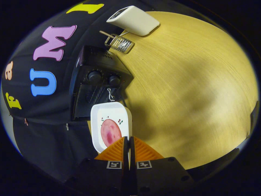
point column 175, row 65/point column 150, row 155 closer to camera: point column 150, row 155
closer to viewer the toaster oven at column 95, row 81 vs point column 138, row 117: the toaster oven at column 95, row 81
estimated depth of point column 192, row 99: 17 cm
